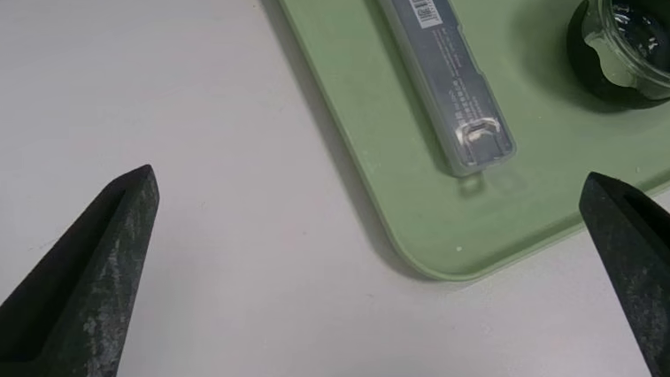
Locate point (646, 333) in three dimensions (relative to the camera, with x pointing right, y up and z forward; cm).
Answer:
(5.6, -2.6, 10.2)

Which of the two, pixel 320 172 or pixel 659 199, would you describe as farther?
pixel 659 199

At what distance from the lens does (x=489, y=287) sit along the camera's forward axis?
0.295 metres

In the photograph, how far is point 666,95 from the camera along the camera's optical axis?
0.306 metres

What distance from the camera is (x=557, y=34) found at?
0.345 metres

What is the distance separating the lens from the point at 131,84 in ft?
0.944

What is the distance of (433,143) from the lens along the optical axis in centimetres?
30.9

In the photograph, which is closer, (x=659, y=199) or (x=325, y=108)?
(x=325, y=108)

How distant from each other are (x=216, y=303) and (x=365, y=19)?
0.174m

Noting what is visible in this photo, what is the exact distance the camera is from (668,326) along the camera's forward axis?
94 mm

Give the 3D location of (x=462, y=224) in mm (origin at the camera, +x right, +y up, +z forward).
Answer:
(66, -19, 299)

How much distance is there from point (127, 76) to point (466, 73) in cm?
17.7

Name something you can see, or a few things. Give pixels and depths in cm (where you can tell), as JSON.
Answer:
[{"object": "glass cup", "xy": [651, 29]}, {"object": "case", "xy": [444, 64], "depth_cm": 30.7}]

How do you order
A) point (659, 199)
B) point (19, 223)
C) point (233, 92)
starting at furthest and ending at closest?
point (659, 199)
point (233, 92)
point (19, 223)

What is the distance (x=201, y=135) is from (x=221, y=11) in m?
0.072

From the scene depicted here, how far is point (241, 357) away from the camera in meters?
0.261

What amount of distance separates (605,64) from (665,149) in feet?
0.244

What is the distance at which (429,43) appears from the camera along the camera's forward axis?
30.8 centimetres
